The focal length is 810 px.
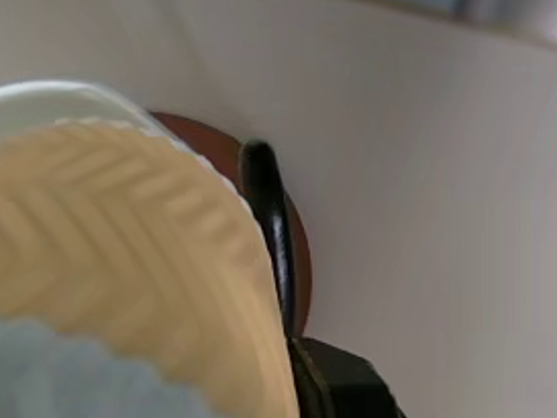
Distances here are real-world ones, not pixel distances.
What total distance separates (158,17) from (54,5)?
0.034m

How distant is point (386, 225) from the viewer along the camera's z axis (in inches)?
10.22

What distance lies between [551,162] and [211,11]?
0.382 feet

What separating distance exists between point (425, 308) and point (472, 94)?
2.69 inches

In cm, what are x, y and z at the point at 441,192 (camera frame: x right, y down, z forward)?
(5.0, -0.4, 26.1)

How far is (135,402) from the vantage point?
0.206ft

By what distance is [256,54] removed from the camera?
0.261 m

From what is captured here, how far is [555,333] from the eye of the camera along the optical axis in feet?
0.852

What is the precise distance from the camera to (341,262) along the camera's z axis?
25.8 centimetres

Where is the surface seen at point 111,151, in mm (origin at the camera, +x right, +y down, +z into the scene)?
(-21, -7, 100)

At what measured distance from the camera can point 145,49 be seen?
0.261m

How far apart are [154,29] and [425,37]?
0.085 meters

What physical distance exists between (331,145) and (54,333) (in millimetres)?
202

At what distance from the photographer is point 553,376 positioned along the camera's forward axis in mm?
259

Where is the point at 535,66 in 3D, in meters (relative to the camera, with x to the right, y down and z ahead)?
(0.078, -0.043, 0.263)

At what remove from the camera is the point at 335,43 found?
262mm

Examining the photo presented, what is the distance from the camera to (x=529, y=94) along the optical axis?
10.36 inches
